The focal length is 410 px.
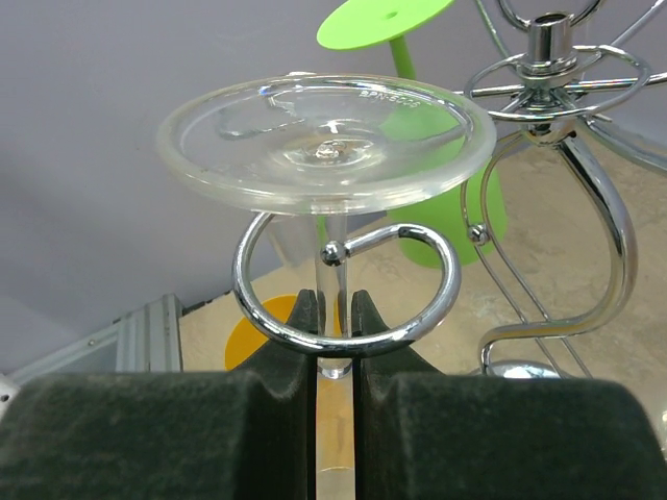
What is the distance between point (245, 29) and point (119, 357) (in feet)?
1.500

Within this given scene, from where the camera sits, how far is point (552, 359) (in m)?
0.393

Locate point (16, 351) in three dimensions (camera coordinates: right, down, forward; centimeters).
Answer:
(-47.7, 14.1, 59.4)

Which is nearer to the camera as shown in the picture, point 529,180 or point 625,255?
point 625,255

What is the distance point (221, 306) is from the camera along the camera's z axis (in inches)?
23.09

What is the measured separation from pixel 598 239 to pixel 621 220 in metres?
0.390

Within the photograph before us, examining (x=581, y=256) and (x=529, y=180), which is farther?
(x=529, y=180)

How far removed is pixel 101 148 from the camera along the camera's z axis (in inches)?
18.86

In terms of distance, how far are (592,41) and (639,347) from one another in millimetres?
486

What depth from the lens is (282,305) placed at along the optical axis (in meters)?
0.324

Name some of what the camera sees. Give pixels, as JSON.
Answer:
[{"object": "foot disc", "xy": [325, 141]}, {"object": "curled hook", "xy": [425, 325]}]

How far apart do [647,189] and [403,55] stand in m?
0.468

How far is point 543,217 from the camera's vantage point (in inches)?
20.88

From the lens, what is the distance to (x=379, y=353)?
0.082m

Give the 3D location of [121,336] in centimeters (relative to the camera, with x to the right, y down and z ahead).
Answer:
(-32.0, 11.9, 59.3)

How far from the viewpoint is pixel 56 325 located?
0.593 m

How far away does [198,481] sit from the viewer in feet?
0.098

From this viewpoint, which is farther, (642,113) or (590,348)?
(642,113)
